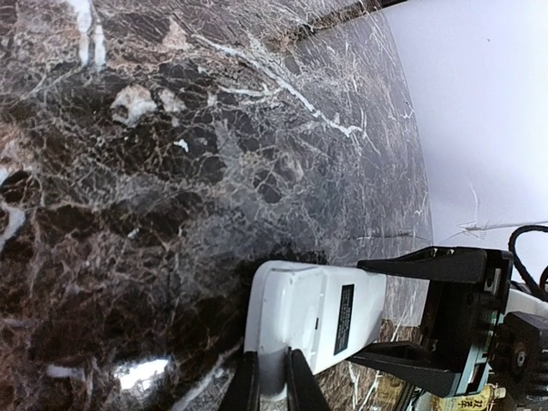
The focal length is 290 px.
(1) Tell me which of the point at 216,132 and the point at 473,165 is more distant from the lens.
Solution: The point at 473,165
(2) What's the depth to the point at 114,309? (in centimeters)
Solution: Approx. 7.3 cm
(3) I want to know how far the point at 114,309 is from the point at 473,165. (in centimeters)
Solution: Approx. 70.0 cm
